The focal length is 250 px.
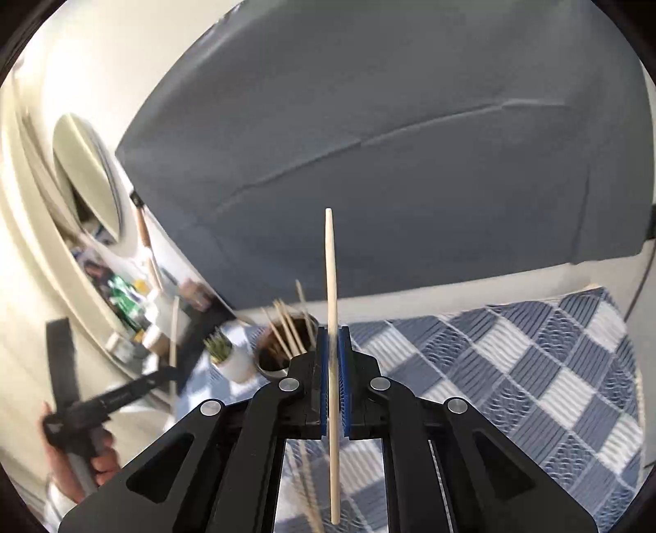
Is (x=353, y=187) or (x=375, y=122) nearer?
(x=375, y=122)

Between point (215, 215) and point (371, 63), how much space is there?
16.69 inches

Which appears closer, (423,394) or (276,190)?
(423,394)

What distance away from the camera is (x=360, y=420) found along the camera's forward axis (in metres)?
0.067

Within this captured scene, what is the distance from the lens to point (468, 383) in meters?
0.307

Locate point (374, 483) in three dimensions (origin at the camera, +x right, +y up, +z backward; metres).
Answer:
(0.065, -0.293, -0.255)

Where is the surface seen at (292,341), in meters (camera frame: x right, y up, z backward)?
(-0.049, -0.098, -0.346)

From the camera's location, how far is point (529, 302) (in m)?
0.329

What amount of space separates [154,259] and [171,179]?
9.36 inches

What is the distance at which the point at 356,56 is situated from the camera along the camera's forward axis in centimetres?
23.4

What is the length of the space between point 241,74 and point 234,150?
13.8cm

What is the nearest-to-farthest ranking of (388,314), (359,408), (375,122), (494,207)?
(359,408)
(375,122)
(494,207)
(388,314)

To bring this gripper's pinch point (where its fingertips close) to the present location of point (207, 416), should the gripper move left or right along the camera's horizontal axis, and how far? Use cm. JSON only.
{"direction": "left", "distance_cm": 3.6}

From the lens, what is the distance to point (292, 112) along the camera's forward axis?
0.313 meters

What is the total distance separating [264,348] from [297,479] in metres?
0.226

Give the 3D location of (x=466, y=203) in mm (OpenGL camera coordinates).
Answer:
(212, 105, -333)

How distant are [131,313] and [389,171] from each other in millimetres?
1155

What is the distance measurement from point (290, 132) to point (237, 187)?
0.514ft

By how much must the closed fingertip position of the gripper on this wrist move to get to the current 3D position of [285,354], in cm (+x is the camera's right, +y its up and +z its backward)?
(-6.3, -8.5, -23.1)

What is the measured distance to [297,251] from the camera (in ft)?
1.655

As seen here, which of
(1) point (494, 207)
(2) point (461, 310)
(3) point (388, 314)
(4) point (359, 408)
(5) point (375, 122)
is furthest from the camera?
(3) point (388, 314)

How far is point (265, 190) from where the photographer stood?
421mm

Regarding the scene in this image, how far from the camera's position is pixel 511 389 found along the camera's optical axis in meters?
0.262

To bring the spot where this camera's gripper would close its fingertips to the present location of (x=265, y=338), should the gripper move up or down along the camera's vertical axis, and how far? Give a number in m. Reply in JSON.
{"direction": "down", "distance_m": 0.058}

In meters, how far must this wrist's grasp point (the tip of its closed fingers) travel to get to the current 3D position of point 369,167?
0.294

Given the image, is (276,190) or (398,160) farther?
(276,190)

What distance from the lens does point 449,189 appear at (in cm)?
32.8
